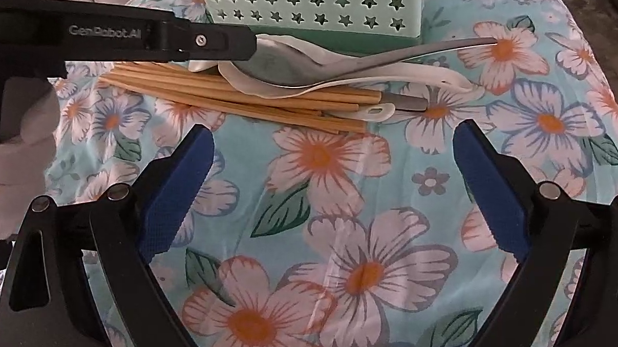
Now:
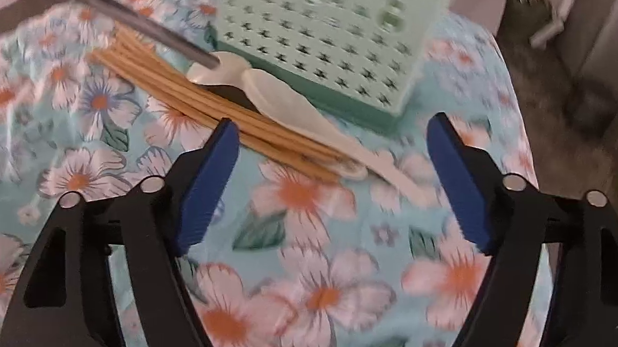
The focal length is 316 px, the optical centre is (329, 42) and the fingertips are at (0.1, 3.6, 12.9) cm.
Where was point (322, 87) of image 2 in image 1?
[327, 33]
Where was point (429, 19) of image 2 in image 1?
out of view
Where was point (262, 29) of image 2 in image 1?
out of view
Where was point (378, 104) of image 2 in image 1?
[393, 31]
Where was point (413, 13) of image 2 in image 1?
out of view
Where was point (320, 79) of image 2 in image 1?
[322, 24]
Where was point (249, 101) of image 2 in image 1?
[251, 72]
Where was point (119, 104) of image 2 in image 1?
[129, 117]
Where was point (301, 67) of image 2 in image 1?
[299, 18]
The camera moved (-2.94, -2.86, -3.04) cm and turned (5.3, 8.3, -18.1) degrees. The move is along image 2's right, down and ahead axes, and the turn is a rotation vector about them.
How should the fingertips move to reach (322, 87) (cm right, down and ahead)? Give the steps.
In image 1: (327, 33)
Lens distortion: small
Corrected for the turn = (327, 33) rotated by (-5.3, -8.3, 18.1) degrees = (280, 54)
Disparity in x = 280 - 322 = -42 px
Pixels from centre = 280 - 329 = -49 px
Depth = (focal length * move right - pixels from centre * move ahead) / disparity = (316 * (-2.94) - (-49) * (-3.04)) / (-42) = (-929.04 - 148.96) / (-42) = -1078 / (-42) = 25.7 cm
Right of the camera = (x - centre x) * depth / focal length = (322 - 329) * 25.7 / 316 = -0.6 cm
Down from the camera = (y - centre y) * depth / focal length = (87 - 42) * 25.7 / 316 = 3.7 cm
From the fingertips = (right, down, depth) - fingertips = (-0.6, 3.7, 25.7) - (0.1, 3.6, 12.9) = (-0.7, 0.1, 12.8) cm
Would the fingertips close on that exact spot? no
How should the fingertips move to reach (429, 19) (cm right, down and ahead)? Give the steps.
In image 1: out of view, so can't triangulate
Depth by eye ≈ 20.0 cm
Right of the camera ≈ 6.5 cm
Down from the camera ≈ -1.5 cm
From the fingertips = (right, down, depth) - fingertips = (6.5, -1.5, 20.0) - (0.1, 3.6, 12.9) = (6.4, -5.1, 7.1) cm
Would the fingertips close on that exact spot? no
